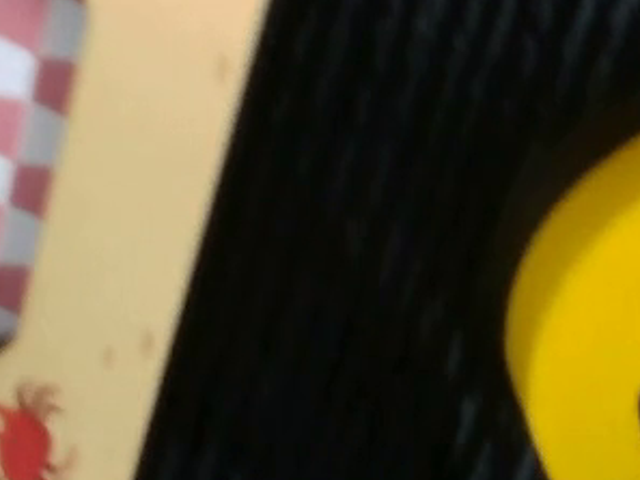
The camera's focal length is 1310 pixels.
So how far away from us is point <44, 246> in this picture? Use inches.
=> 4.0in
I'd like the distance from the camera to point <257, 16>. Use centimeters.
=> 9.7cm
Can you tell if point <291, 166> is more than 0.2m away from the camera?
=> No
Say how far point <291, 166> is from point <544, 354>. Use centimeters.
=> 2.5cm
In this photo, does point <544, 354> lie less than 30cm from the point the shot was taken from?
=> Yes
